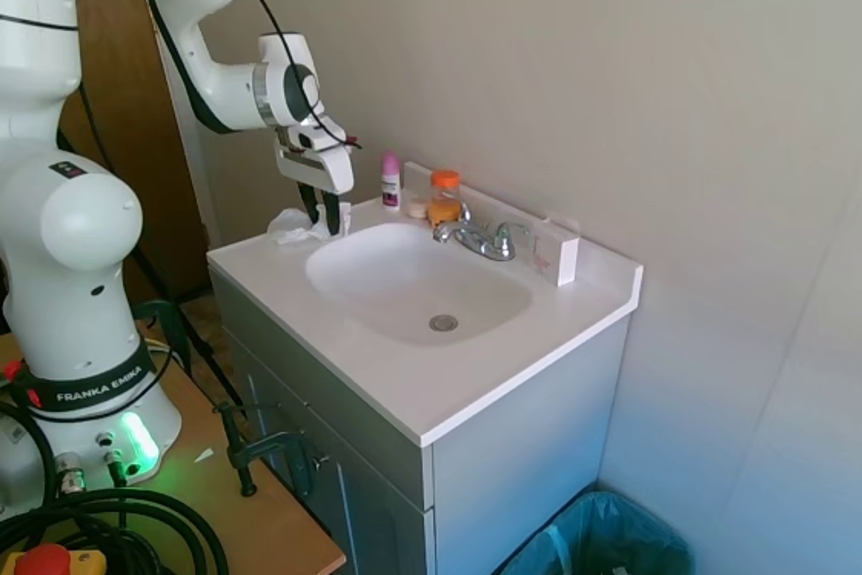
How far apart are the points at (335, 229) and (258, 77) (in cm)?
30.7
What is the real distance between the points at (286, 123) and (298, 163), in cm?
15.4
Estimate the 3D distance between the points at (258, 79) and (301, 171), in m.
0.215
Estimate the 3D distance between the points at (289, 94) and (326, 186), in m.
0.183
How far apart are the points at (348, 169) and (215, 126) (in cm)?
21.0
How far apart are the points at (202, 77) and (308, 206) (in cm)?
31.6
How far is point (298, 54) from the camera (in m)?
0.959
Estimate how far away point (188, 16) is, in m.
0.769
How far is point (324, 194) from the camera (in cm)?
108.2
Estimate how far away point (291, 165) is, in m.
1.111
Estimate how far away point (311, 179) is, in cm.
107.8
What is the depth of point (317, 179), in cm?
106.2
